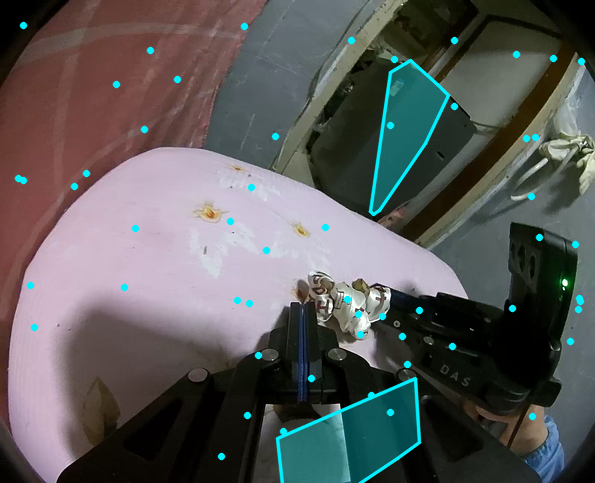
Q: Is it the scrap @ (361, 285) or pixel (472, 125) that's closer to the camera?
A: The scrap @ (361, 285)
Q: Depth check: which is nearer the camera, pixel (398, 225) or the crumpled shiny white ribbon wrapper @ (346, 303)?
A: The crumpled shiny white ribbon wrapper @ (346, 303)
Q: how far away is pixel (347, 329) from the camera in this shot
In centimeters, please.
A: Approximately 12.6 centimeters
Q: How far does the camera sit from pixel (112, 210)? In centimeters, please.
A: Approximately 9.6 centimeters
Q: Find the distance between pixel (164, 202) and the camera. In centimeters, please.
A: Approximately 11.5 centimeters
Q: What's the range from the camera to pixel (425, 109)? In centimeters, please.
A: Approximately 73.9 centimeters
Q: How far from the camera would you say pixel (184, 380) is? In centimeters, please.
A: Approximately 6.2 centimeters
